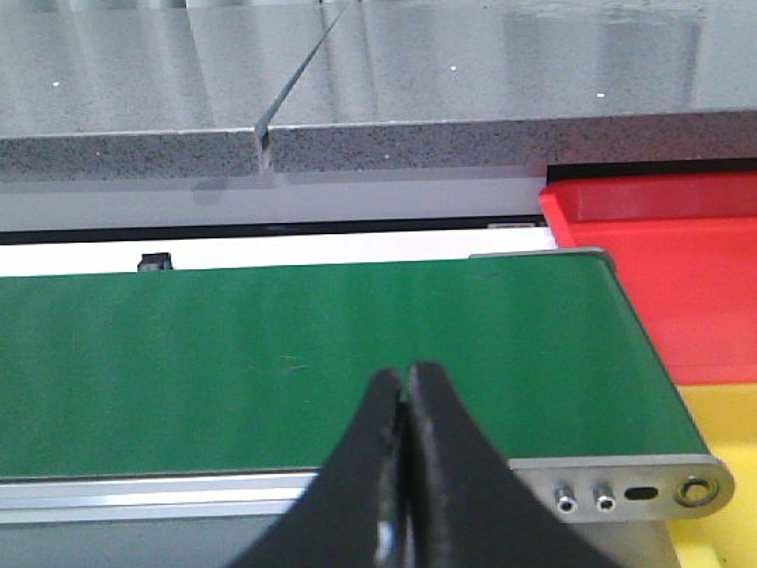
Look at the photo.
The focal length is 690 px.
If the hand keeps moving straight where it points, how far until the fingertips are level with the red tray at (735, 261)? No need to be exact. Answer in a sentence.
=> In the pointing direction, the distance still to close between the jaws and the red tray is 0.36 m.
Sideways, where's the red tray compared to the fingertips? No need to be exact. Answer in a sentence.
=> The sideways correction needed to align the end effector with the red tray is 0.23 m right.
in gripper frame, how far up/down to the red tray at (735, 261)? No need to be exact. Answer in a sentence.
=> In the gripper's frame, the vertical correction needed to align with the red tray at (735, 261) is 0.12 m down.
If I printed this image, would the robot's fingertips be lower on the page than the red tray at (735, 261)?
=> Yes.
